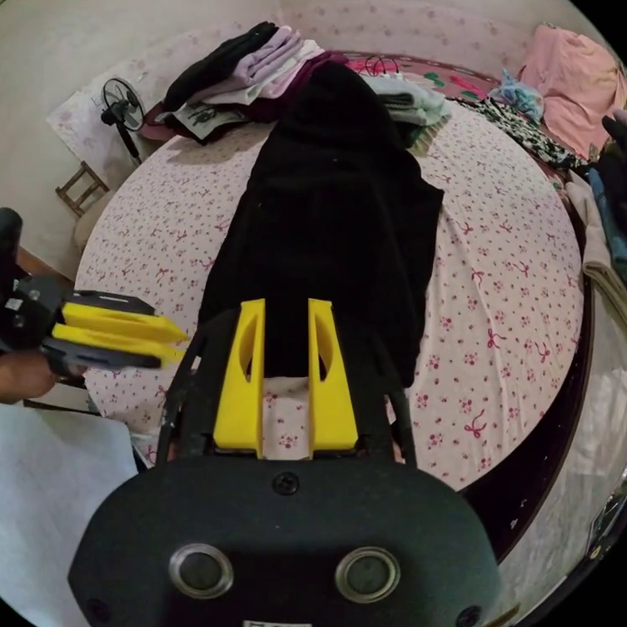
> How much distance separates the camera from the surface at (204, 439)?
Approximately 6 centimetres.
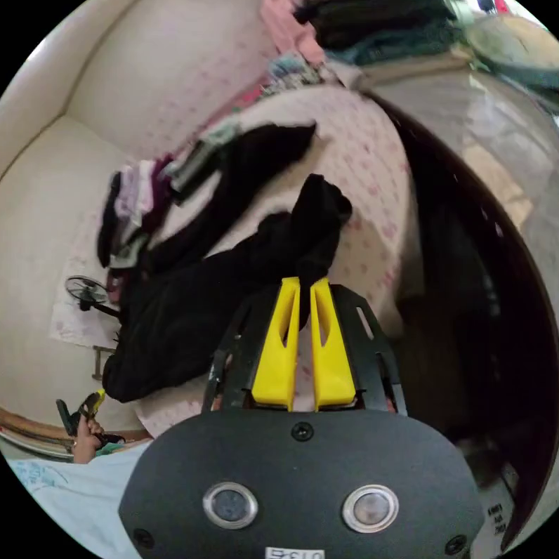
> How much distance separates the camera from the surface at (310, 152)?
Approximately 32 centimetres.
